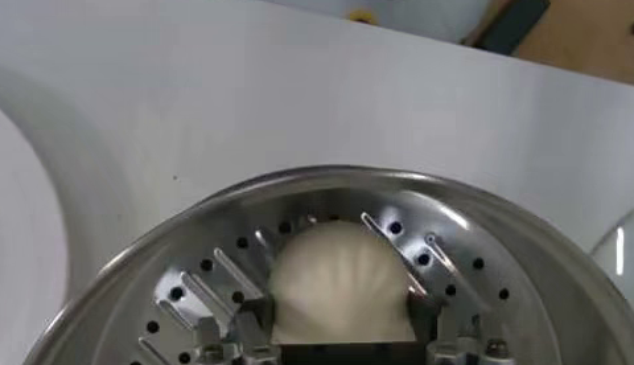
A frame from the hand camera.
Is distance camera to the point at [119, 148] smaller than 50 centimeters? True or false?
True
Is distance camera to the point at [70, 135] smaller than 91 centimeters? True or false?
True
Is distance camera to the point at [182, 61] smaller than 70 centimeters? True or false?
True
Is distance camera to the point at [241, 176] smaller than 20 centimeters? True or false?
False
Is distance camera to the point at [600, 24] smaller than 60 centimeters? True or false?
False
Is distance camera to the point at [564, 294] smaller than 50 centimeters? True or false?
True
